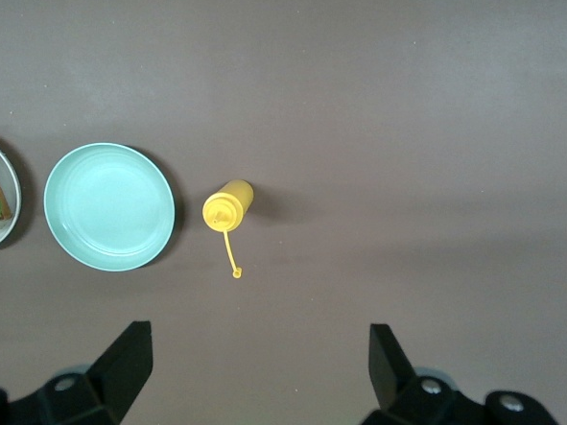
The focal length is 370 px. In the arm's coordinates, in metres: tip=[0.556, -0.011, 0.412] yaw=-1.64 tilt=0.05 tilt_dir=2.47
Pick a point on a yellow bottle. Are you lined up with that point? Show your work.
Yellow bottle: at (224, 208)
Going straight down, the gripper lands at: (285, 194)
Gap right in the picture ≈ -0.066 m
Gap up in the picture ≈ 0.007 m (measured parallel to the ground, though from here the point appears below the landing spot)
Picture right, in the arm's axes = (cos(yaw), sin(yaw)) = (cos(-1.64), sin(-1.64)) = (-0.069, -0.998)
Picture up, in the arm's axes = (-sin(yaw), cos(yaw)) = (0.998, -0.069)
Move = gap right · picture right + gap up · picture up = -0.066 · (-0.069, -0.998) + 0.007 · (0.998, -0.069) = (0.012, 0.065) m
New position = tip + move = (0.556, -0.011) + (0.012, 0.065) = (0.568, 0.054) m
Distance to move = √(0.012² + 0.065²) = 0.066 m
Lined up (within 0.02 m)? 0.066 ≥ 0.02, so no
